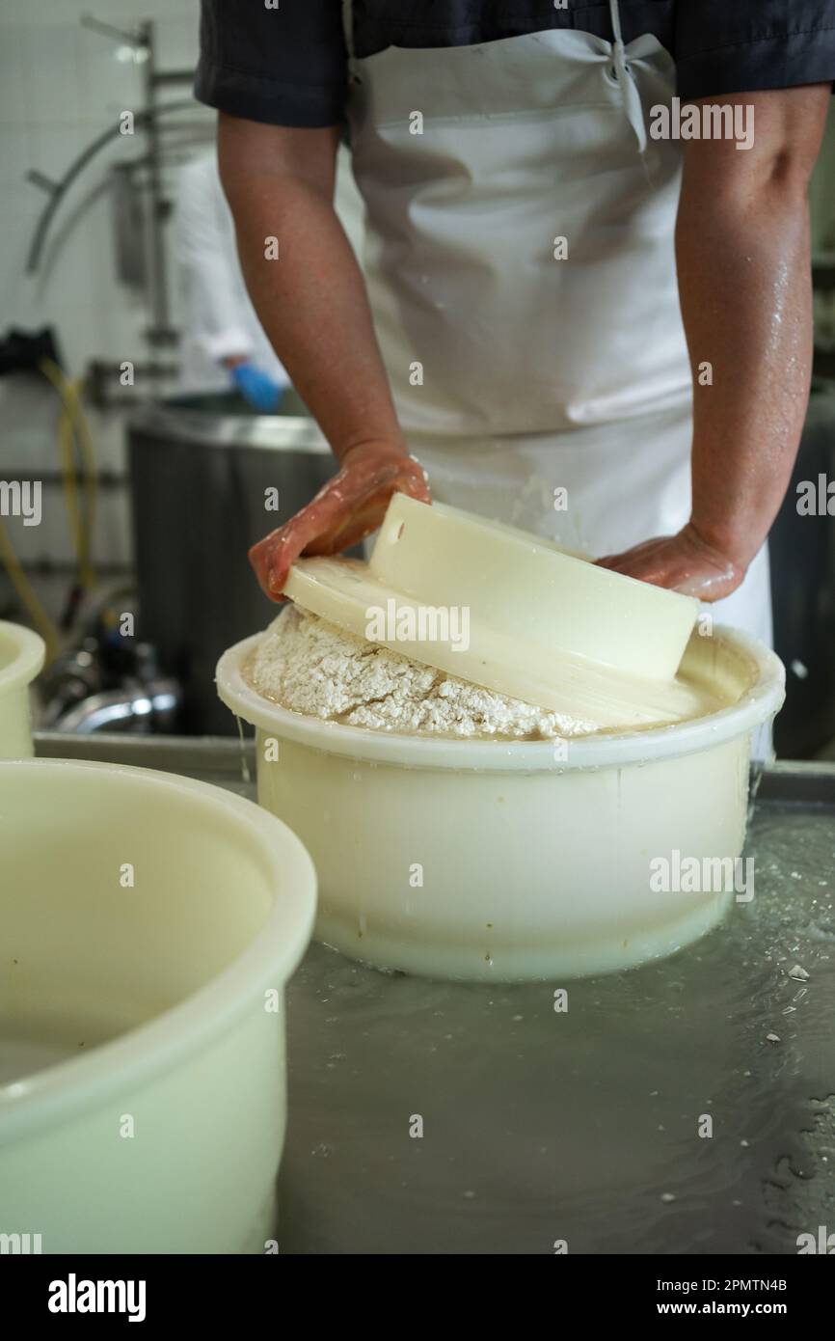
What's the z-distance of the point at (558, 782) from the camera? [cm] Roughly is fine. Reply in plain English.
The point at (558, 782) has a depth from the camera of 122cm.
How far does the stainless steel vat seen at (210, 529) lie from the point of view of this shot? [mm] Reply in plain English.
Seen from the camera, the stainless steel vat seen at (210, 529) lies at a depth of 2987mm.
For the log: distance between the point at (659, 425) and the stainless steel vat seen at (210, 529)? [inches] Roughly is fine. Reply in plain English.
The Euclidean distance from the point at (659, 425) to the stainless steel vat seen at (210, 529) measures 52in.
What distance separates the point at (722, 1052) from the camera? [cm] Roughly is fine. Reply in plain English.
The range from the camera to the point at (722, 1052) is 119cm.
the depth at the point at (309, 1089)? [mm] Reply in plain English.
The distance from the camera to the point at (309, 1089) is 1171mm.
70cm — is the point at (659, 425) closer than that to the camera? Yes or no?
no
